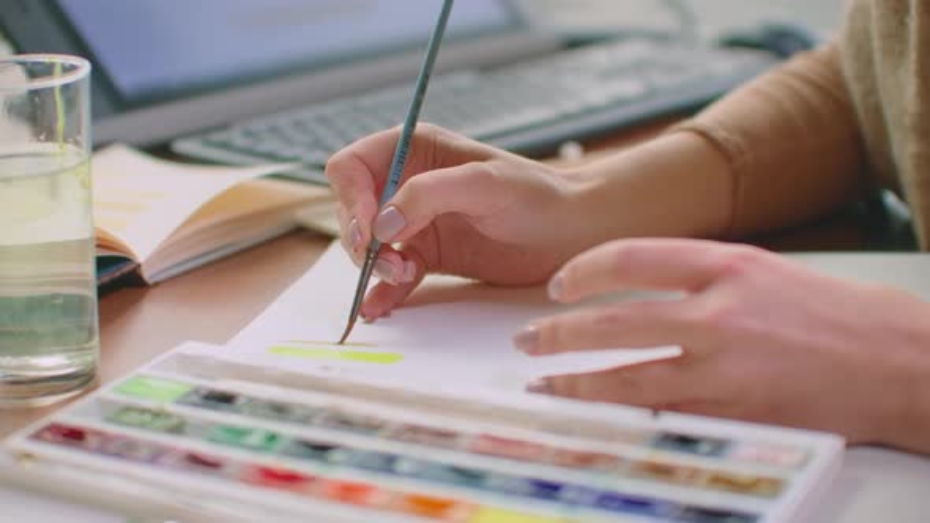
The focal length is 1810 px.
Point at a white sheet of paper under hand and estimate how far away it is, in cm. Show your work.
Position in the image: (418, 334)
Edge pixels: (241, 331), (677, 353)
Size in pixels = √((677 - 241)² + (353 - 331)²) = 437 px
Physical size ≈ 20.5 cm
Depth = focal length × physical size / size in pixels = 1810 × 20.5 / 437 = 84.9 cm
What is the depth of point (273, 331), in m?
0.848
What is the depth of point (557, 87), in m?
1.191
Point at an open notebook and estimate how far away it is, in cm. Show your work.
Position in the image: (186, 211)
Edge pixels: (95, 221), (328, 199)
Size in pixels = √((328 - 95)² + (221 - 199)²) = 234 px
Physical size ≈ 12.5 cm
Depth = focal length × physical size / size in pixels = 1810 × 12.5 / 234 = 96.7 cm
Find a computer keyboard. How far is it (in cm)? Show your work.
Position in the image: (498, 104)
Edge pixels: (177, 152), (773, 62)
Size in pixels = √((773 - 177)² + (152 - 62)²) = 603 px
Physical size ≈ 38.6 cm
Depth = focal length × physical size / size in pixels = 1810 × 38.6 / 603 = 115.9 cm
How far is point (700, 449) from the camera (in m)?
0.700
